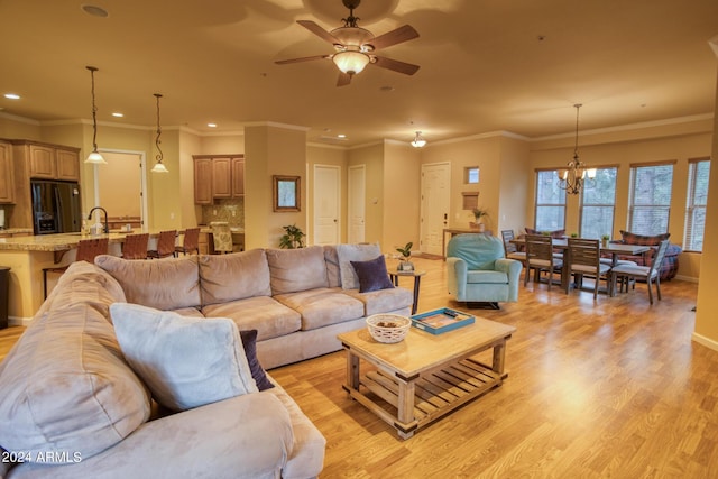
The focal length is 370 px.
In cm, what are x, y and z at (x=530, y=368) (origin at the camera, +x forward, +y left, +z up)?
(312, -144, -109)

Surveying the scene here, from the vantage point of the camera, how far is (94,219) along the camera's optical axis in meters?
7.09

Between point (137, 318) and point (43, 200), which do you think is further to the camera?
point (43, 200)

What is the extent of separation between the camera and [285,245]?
718 cm

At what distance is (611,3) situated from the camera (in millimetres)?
2797

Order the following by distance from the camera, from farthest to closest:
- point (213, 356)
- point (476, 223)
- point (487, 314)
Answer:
1. point (476, 223)
2. point (487, 314)
3. point (213, 356)

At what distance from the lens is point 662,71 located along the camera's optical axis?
420 centimetres

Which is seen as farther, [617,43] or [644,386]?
[617,43]

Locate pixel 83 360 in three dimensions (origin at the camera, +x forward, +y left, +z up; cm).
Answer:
(112, 83, -37)

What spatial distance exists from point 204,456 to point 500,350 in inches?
91.2

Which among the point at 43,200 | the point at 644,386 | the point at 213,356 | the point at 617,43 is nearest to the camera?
the point at 213,356

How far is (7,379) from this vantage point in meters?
1.06

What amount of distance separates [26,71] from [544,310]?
6971mm

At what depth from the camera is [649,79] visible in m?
4.46

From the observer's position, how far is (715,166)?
11.4ft

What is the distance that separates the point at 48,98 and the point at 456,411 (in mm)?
6835

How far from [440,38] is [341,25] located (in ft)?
3.01

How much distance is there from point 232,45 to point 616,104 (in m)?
5.48

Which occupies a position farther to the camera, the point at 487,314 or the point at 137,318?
the point at 487,314

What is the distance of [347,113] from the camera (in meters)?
6.29

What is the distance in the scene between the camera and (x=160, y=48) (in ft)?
12.1

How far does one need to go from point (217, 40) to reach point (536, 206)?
748 cm

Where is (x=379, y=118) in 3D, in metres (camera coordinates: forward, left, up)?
(6.59, -0.37, 2.16)
